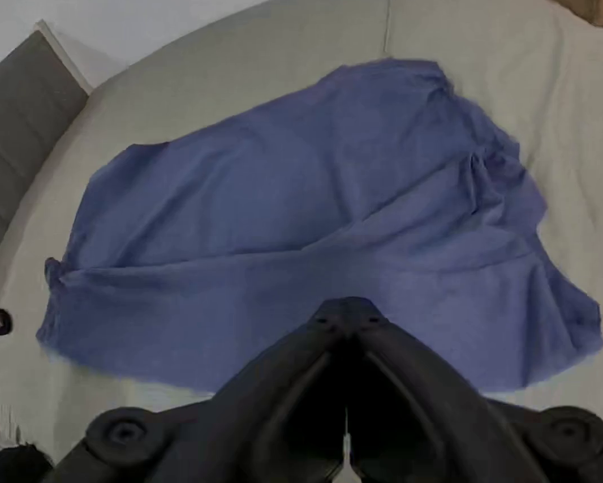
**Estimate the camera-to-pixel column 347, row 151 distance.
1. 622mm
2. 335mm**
2

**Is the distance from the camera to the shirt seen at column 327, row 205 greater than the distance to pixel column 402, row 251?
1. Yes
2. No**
1

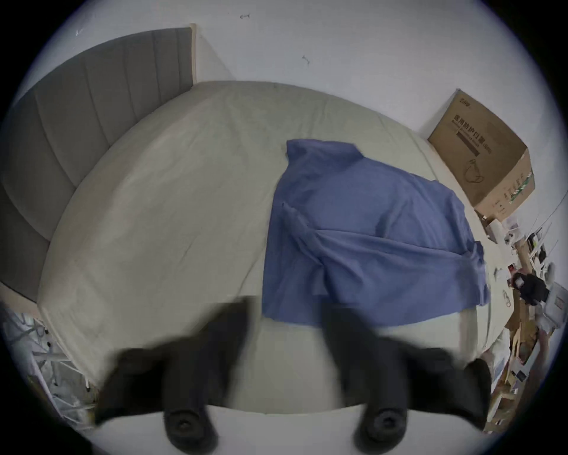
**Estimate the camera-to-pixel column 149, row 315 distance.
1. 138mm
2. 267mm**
1

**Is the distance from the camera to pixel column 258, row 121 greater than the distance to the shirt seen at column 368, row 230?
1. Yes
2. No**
1

